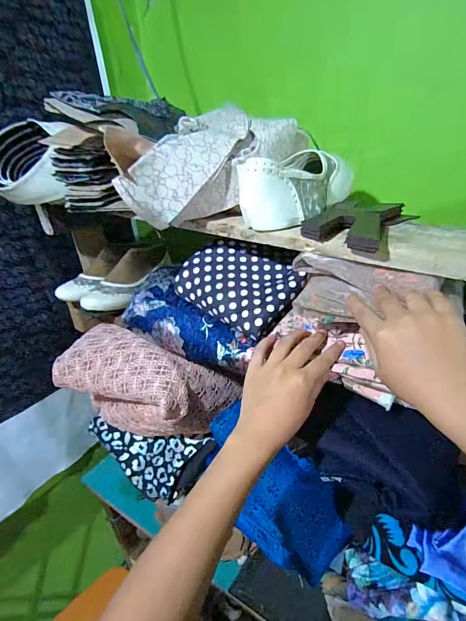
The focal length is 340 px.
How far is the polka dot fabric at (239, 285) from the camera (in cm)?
50.3
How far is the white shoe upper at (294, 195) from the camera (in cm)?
48.4
